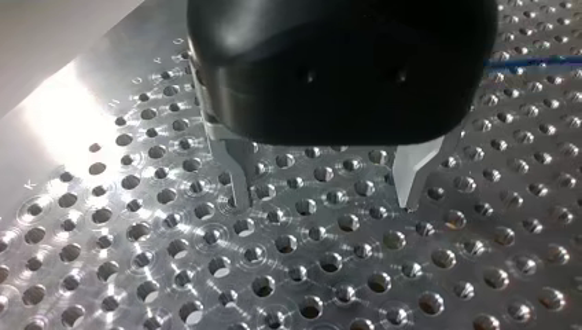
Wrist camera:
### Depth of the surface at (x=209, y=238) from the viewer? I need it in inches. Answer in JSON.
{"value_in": 7.0}

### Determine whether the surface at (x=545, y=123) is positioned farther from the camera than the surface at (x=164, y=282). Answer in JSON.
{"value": true}

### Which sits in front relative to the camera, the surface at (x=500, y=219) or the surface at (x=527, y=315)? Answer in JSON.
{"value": "surface at (x=527, y=315)"}

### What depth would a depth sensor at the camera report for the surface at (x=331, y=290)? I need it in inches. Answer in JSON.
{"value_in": 6.4}

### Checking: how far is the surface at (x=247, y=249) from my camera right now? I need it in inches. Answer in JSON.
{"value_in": 6.8}

